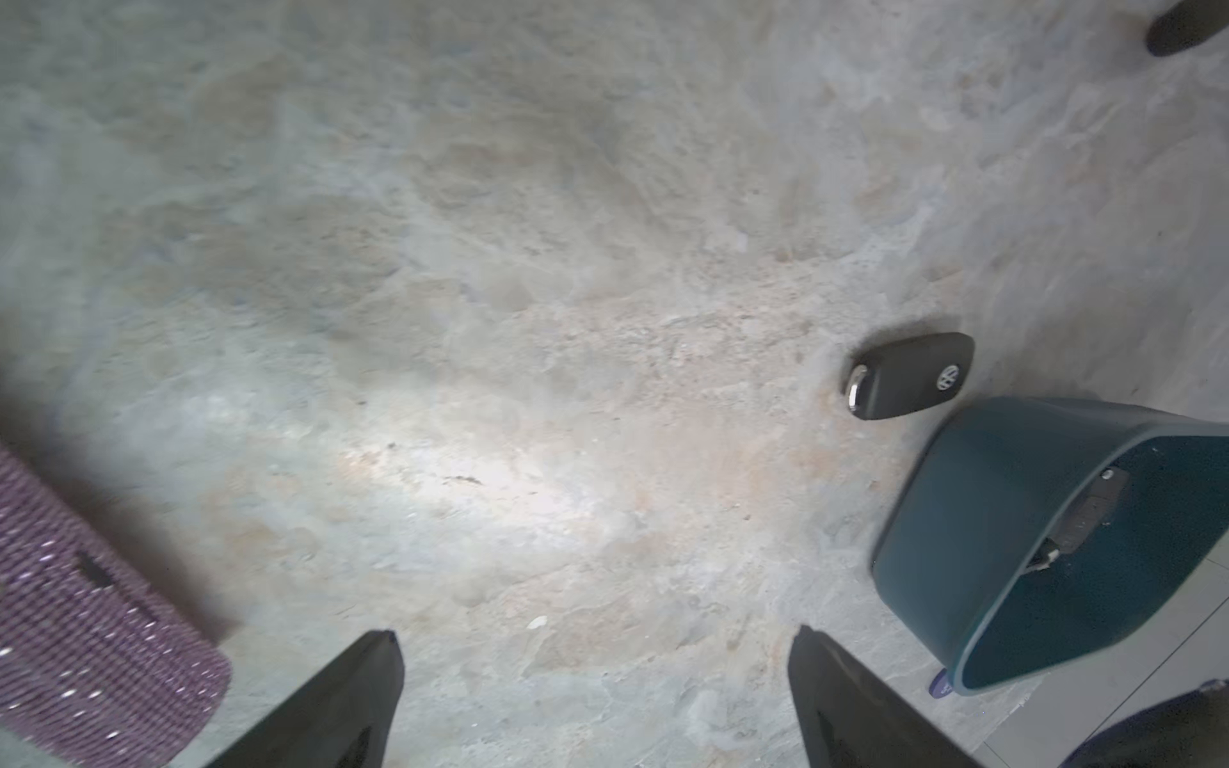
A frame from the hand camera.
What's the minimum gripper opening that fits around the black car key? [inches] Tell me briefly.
Close to 1.4 in.

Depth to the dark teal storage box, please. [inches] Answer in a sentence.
Its depth is about 8.2 in.

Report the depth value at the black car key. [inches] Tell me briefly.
Around 7.7 in.

